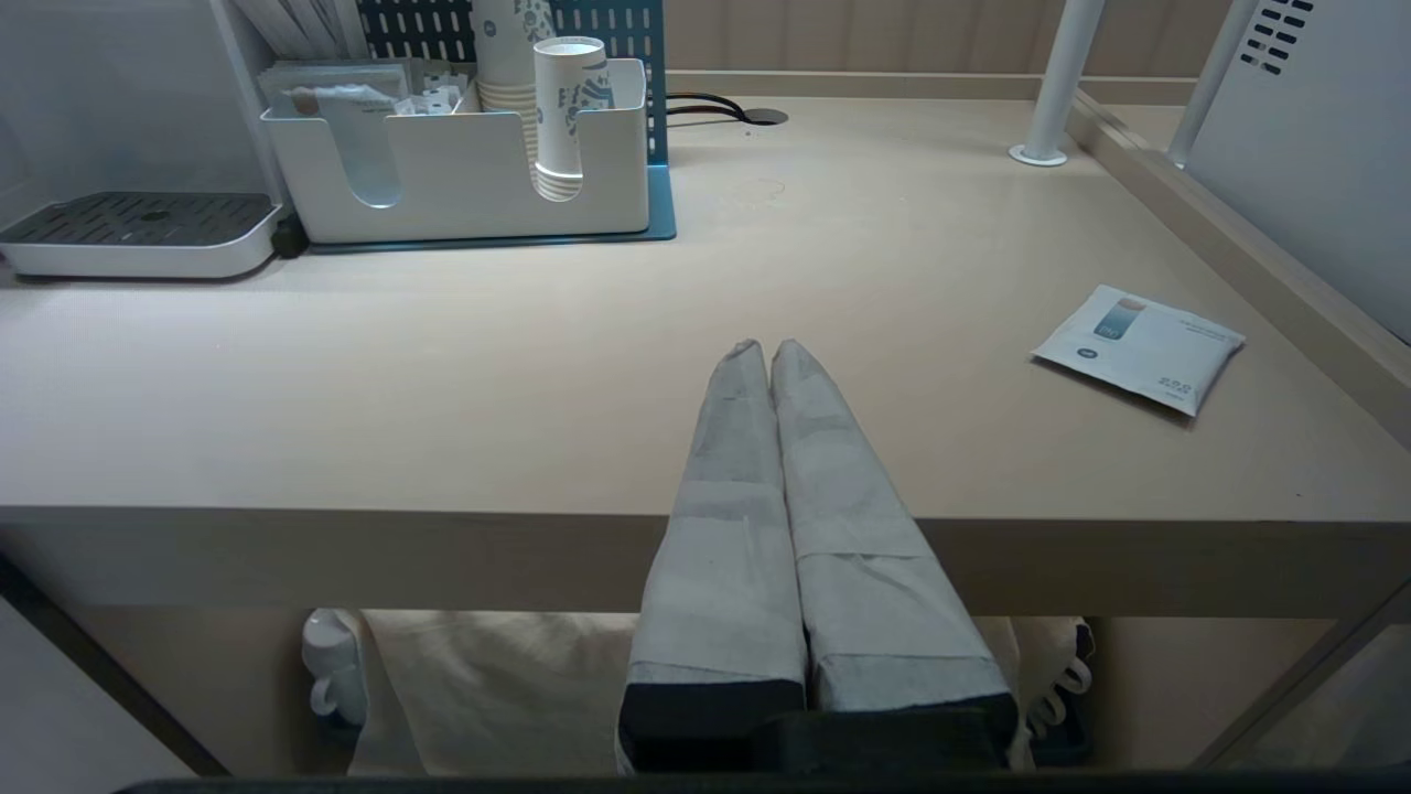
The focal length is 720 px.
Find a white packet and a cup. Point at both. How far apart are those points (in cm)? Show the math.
White packet: at (1129, 340), depth ~ 48.4 cm
Cup: at (570, 56), depth ~ 52.0 cm
Difference in the image plane ~ 44.0 cm
Depth difference = 52.0 - 48.4 = 3.6 cm
Straight-line distance = sqrt(difference in the image plane**2 + depth difference**2) = sqrt(44.0**2 + 3.6**2) = 44.1 cm
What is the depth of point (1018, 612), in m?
0.425
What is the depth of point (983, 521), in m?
0.371
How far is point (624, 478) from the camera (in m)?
0.390
